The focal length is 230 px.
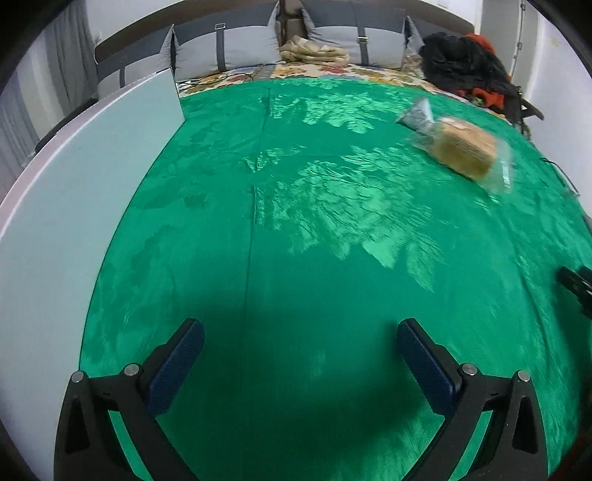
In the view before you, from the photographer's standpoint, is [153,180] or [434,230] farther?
[153,180]

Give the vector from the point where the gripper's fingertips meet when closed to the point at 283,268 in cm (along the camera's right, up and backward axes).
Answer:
(-0.9, 2.6, -0.9)

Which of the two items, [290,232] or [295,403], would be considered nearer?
[295,403]

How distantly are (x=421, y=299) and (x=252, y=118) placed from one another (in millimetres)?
285

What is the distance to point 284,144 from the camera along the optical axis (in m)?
0.219

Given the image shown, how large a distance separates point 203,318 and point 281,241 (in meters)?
0.070

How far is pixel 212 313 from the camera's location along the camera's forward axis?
0.124 m

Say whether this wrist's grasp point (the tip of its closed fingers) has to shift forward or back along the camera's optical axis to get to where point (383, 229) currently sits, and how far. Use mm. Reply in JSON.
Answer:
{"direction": "forward", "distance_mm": 24}

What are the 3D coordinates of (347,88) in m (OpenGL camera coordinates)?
(0.091, 0.312, -0.340)

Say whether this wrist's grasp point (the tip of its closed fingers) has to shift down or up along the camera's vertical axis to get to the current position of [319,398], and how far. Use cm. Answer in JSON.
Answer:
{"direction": "down", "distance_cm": 3.7}

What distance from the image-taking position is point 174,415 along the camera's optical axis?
0.293 ft

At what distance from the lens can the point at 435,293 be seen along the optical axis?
0.125m

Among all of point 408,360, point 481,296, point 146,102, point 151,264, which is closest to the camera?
point 408,360

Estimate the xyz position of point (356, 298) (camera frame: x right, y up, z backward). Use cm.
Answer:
(3.3, -2.6, -12.7)

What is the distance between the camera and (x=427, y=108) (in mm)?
218

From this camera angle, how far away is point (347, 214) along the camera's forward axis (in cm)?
16.2

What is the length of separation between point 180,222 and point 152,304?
7.0 centimetres

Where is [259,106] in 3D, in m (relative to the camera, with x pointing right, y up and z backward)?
(-0.059, 0.224, -0.290)

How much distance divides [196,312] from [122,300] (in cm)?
6.7

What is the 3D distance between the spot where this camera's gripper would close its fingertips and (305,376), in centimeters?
3.8

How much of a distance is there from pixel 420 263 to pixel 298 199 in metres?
0.101

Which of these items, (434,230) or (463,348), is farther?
(434,230)

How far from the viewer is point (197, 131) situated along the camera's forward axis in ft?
0.845

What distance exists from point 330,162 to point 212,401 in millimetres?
206

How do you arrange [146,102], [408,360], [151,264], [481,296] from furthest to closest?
1. [146,102]
2. [151,264]
3. [481,296]
4. [408,360]

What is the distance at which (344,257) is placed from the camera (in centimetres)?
14.2

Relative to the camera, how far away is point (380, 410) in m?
0.091
